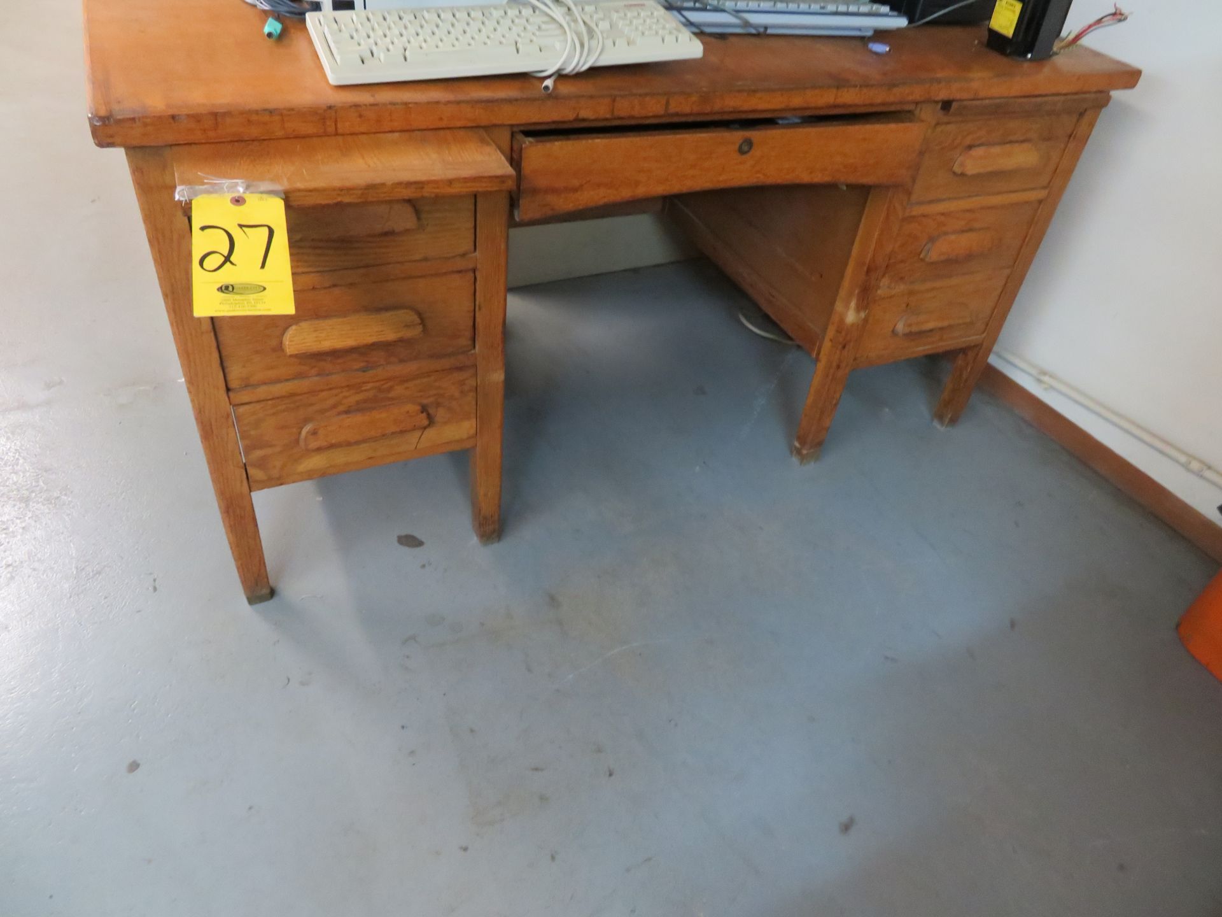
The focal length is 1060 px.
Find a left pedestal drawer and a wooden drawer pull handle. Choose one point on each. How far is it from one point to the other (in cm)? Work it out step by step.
Left pedestal drawer: pixel (352, 330), depth ≈ 134.9 cm
Wooden drawer pull handle: pixel (351, 332), depth ≈ 134.9 cm
Gap across the image ≈ 0.2 cm
Depth gap = 134.9 - 134.9 = 0.0 cm
Straight-line distance = √(gap across the image² + depth gap²) = √(0.2² + 0.0²) = 0.2 cm
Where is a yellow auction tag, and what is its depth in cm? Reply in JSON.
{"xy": [240, 256], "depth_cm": 112.1}
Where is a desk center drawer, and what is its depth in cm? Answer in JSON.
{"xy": [709, 162], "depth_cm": 142.9}
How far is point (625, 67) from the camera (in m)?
1.392
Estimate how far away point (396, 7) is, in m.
1.374
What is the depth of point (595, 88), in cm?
132.6
